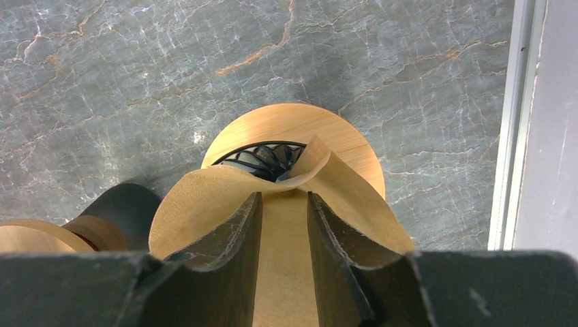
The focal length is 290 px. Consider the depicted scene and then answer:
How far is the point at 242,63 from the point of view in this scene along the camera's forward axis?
0.31 meters

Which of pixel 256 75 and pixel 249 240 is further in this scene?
pixel 256 75

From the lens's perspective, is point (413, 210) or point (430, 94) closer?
point (430, 94)

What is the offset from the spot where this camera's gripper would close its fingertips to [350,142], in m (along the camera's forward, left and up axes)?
(0.026, -0.040, 0.031)

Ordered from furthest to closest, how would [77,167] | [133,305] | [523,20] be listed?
[77,167]
[523,20]
[133,305]

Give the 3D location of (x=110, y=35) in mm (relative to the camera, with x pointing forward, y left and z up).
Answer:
(310, 189, 137)

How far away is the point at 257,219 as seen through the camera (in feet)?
0.41

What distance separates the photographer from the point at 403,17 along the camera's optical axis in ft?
0.93

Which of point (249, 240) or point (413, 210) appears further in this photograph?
point (413, 210)

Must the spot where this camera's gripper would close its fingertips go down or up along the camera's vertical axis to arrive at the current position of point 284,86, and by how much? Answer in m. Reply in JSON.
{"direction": "up", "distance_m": 0.099}

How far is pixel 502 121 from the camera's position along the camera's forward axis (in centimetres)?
29.9

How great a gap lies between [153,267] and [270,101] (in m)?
0.29

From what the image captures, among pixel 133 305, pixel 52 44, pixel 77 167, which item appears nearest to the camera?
pixel 133 305

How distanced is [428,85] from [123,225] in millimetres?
339

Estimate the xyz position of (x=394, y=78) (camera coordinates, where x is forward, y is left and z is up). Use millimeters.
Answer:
(298, -108, 87)

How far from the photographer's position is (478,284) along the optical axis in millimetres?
32

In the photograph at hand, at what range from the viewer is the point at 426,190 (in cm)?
32.5

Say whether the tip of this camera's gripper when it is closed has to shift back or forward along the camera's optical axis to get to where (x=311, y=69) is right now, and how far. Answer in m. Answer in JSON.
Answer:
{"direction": "forward", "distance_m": 0.153}

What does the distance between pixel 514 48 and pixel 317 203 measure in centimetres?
29.1

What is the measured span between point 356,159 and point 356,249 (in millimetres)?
105

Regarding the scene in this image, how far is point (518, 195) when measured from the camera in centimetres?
33.6

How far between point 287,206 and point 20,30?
1.234 ft

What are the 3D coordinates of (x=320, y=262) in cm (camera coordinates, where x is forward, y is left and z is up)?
(9.8, -1.1, -3.3)

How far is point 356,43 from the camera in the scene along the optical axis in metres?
0.29

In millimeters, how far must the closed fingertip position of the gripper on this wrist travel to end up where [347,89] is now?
193

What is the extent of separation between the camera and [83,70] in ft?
1.06

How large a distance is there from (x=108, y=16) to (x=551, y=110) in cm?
47.0
